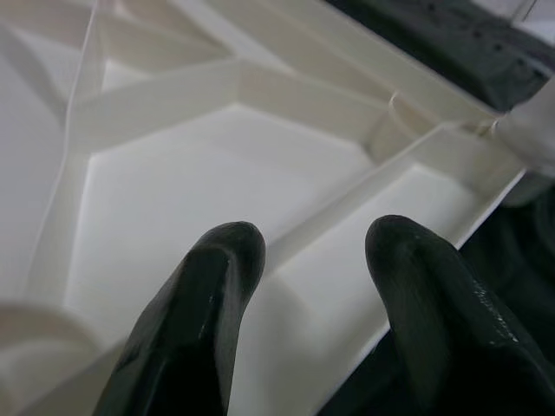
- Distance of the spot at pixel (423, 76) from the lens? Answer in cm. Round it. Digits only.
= 25
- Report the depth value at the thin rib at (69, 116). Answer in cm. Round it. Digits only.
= 16
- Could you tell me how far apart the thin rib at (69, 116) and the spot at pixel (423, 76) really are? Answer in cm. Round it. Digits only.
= 23
